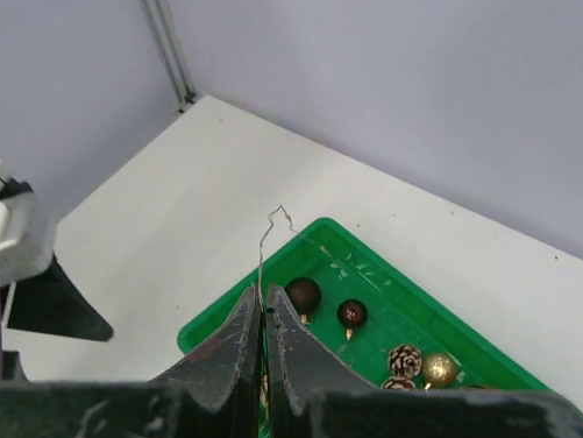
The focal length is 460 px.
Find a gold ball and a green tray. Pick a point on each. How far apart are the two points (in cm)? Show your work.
Gold ball: pixel (441, 369), depth ≈ 48.9 cm
Green tray: pixel (348, 270), depth ≈ 60.7 cm
Difference across the image ≈ 12.8 cm
Depth difference = 60.7 - 48.9 = 11.8 cm
Distance = √(difference across the image² + depth difference²) = √(12.8² + 11.8²) = 17.4 cm
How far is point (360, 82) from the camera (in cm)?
61.6
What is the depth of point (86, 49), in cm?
71.5
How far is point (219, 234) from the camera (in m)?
0.676
